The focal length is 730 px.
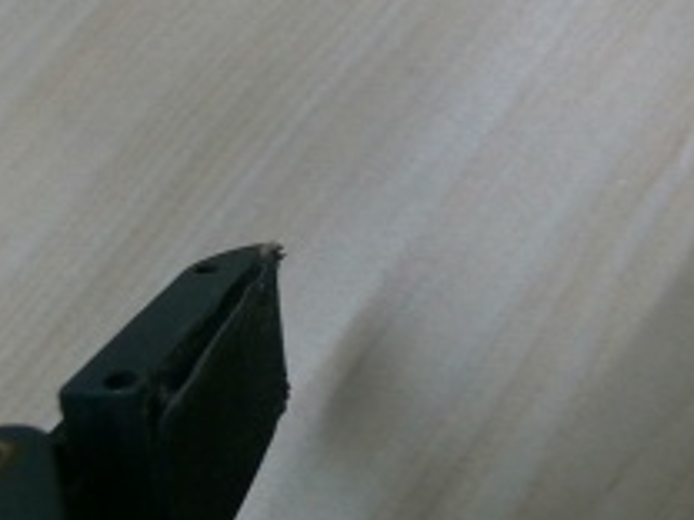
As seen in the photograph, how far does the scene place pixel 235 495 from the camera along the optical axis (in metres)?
0.084

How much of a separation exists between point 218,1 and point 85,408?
0.330ft

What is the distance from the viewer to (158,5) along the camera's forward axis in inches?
5.88

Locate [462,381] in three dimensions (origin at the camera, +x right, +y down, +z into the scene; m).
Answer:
(0.018, 0.019, 0.115)

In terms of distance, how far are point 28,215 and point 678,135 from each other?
0.117 metres

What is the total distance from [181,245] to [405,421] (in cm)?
5.0

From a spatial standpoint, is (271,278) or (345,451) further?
(345,451)

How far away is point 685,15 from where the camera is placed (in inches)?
4.78

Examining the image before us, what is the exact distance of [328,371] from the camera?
121 millimetres

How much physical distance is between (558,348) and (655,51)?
2.22 inches

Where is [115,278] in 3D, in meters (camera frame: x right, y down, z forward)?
(-0.039, 0.003, 0.135)

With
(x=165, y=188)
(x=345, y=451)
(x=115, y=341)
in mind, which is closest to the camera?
(x=115, y=341)

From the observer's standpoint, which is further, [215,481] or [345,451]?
[345,451]

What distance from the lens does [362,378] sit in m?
0.119

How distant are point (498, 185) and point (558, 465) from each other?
0.047 m

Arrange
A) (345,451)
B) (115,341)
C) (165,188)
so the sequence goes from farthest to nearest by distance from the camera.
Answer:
(165,188), (345,451), (115,341)

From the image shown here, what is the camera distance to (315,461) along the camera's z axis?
0.118 m

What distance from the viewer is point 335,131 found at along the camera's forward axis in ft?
0.434

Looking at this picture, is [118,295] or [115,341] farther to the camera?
[118,295]

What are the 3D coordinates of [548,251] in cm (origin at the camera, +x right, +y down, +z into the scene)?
(3.3, -0.1, 11.7)

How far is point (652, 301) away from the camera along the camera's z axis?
0.110 meters

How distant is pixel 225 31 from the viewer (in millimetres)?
144
